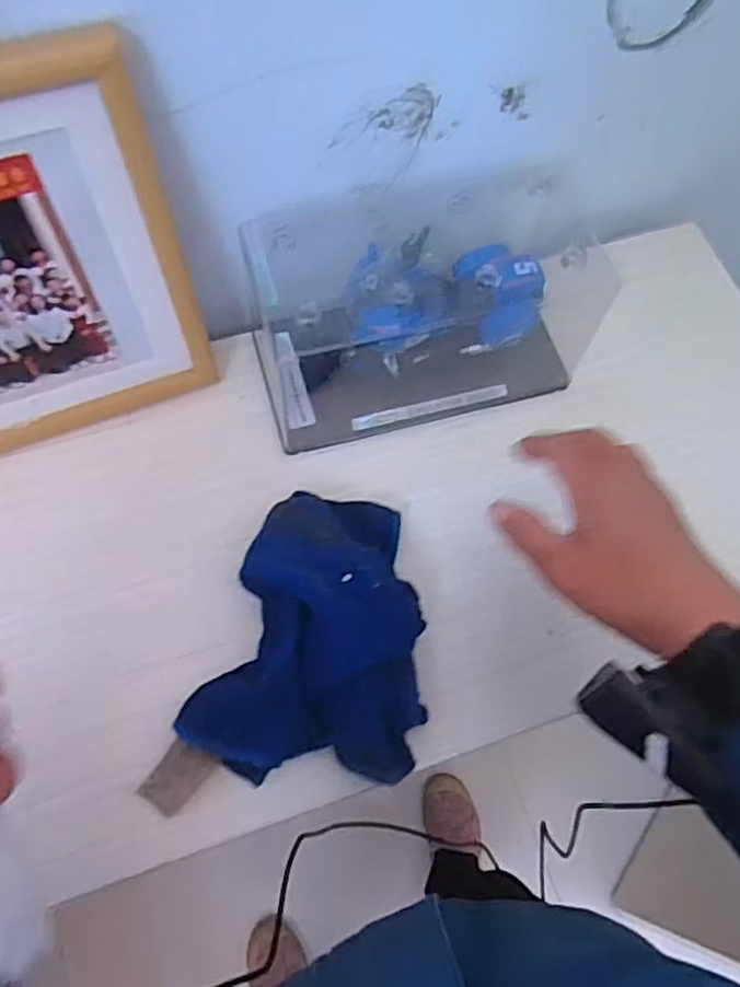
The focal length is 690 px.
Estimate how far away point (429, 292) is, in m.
0.430
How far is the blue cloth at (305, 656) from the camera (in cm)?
41.8
